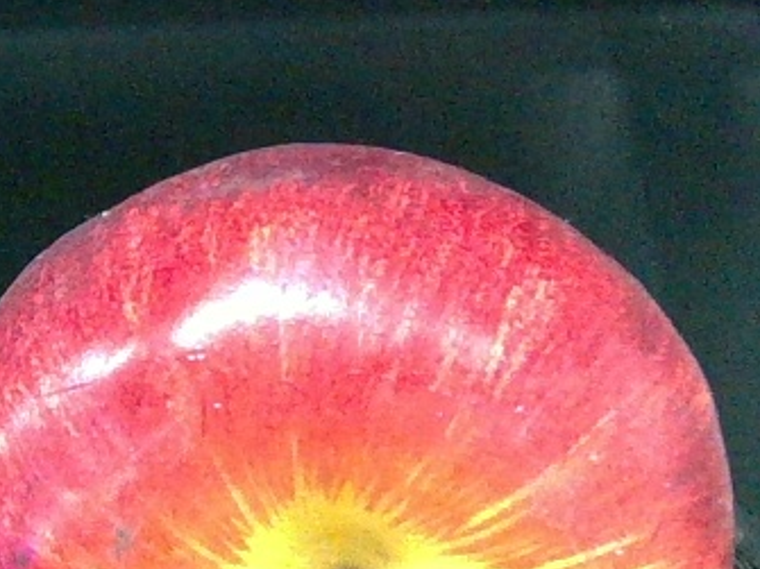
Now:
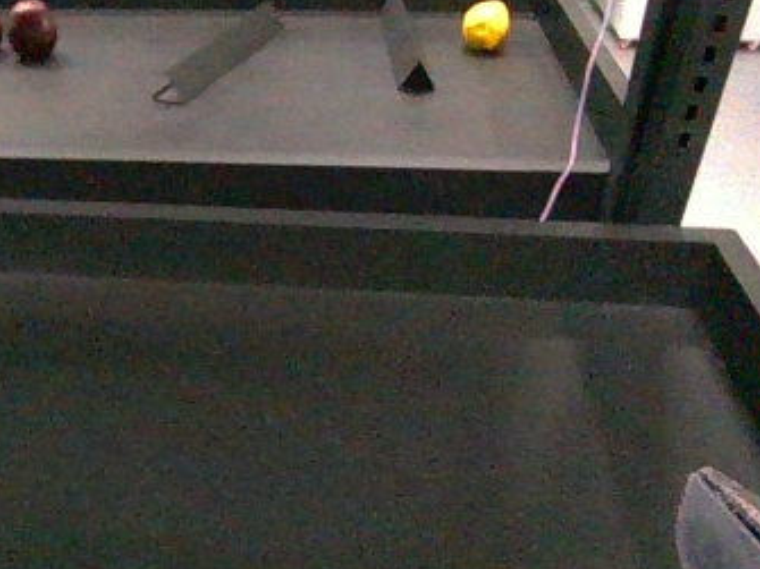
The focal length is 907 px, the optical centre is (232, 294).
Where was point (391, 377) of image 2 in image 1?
hidden
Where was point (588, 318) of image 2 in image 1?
[642, 37]
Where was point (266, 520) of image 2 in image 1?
hidden
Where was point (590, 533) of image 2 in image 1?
hidden
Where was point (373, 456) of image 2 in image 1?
hidden
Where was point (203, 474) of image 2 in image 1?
hidden
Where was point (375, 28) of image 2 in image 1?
out of view
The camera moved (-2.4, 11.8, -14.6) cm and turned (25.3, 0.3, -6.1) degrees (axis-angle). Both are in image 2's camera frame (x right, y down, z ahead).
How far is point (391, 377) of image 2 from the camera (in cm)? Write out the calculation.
Match in image 1: hidden, so can't triangulate
Estimated depth ≈ 73.5 cm
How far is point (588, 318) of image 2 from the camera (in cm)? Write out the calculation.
Match in image 1: (642, 37)
Lens distortion: small
Without the rotation = (642, 37) rotated by (-25.3, -0.3, 6.1) degrees = (634, 489)
Parallax in y = 489 - 318 = 171 px
Pixels from centre = 489 - 294 = 195 px
Depth = (focal length * move down - pixels from centre * move ahead) / parallax = (907 * 11.8 - 195 * (-14.6)) / 171 = (10702.6 - (-2847)) / 171 = 13549.6 / 171 = 79.2 cm
